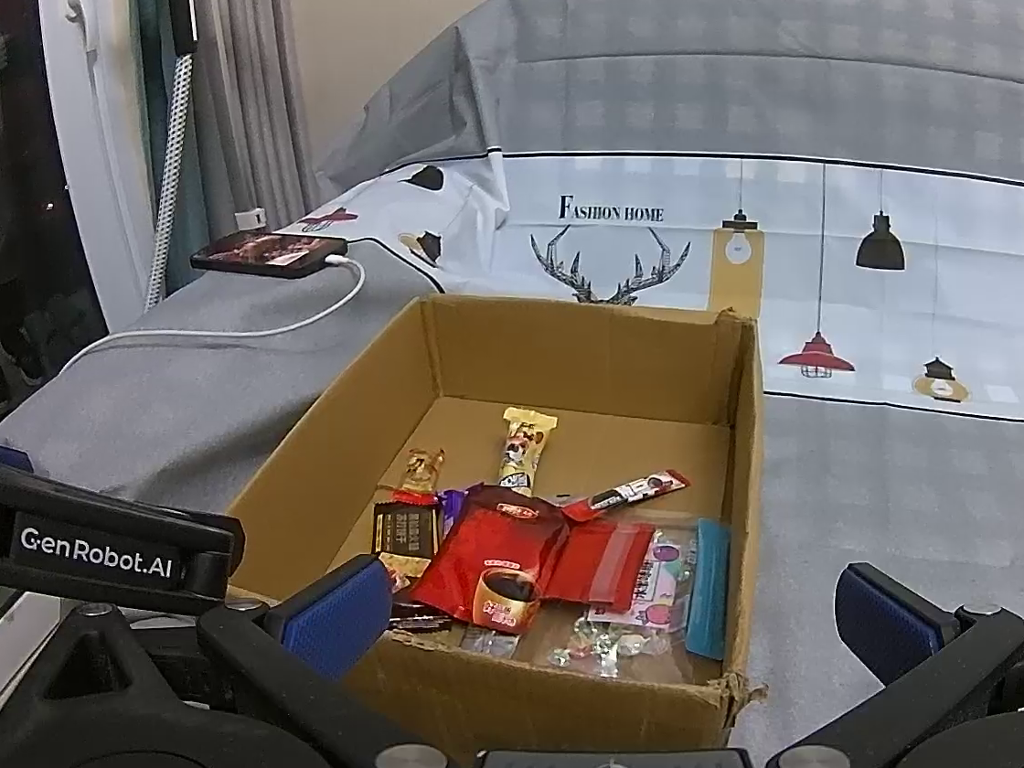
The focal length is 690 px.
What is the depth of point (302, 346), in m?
0.491
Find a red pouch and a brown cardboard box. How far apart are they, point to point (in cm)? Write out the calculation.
Red pouch: at (485, 577), depth ≈ 40.1 cm
Brown cardboard box: at (643, 388), depth ≈ 57.2 cm
Gap in the image plane ≈ 15.6 cm
Depth gap = 57.2 - 40.1 = 17.1 cm
Straight-line distance = sqrt(gap in the image plane^2 + depth gap^2) = sqrt(15.6^2 + 17.1^2) = 23.1 cm
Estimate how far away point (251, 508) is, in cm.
35.7
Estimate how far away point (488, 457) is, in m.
0.542
